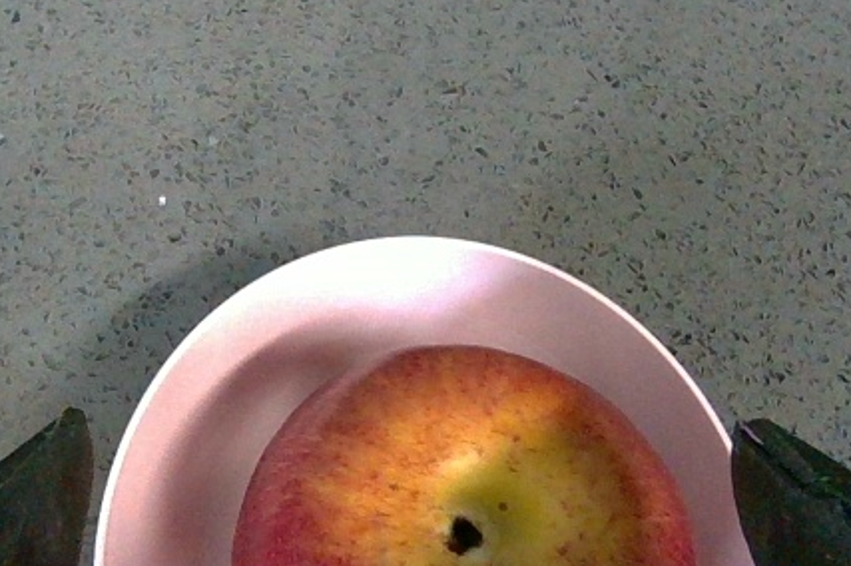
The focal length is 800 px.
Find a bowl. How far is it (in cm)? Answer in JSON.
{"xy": [353, 303], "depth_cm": 16.5}
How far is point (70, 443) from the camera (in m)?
0.09
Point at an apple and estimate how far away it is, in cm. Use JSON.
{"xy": [463, 555], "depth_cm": 10.9}
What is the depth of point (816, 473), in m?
0.09
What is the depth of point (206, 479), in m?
0.16
